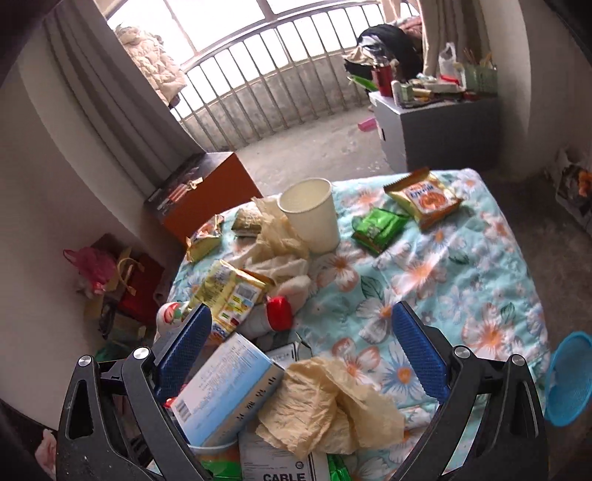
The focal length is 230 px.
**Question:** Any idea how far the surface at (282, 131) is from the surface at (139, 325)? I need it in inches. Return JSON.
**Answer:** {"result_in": 78.7}

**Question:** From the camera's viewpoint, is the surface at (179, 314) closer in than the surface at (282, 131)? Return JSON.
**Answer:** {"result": true}

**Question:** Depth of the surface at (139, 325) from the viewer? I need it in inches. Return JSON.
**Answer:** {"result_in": 40.3}

